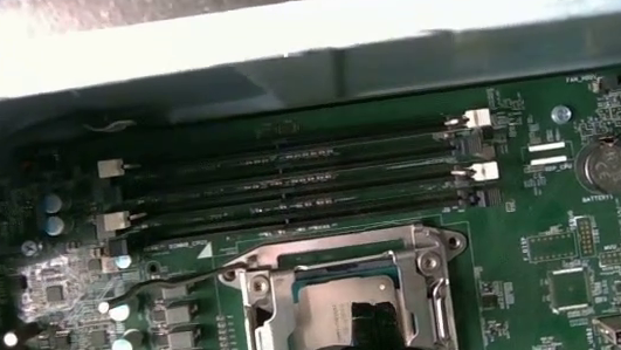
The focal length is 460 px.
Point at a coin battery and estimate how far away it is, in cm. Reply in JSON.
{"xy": [606, 165], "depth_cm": 18.7}
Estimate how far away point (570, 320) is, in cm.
19.2
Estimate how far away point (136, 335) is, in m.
0.190
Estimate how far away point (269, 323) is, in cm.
17.6
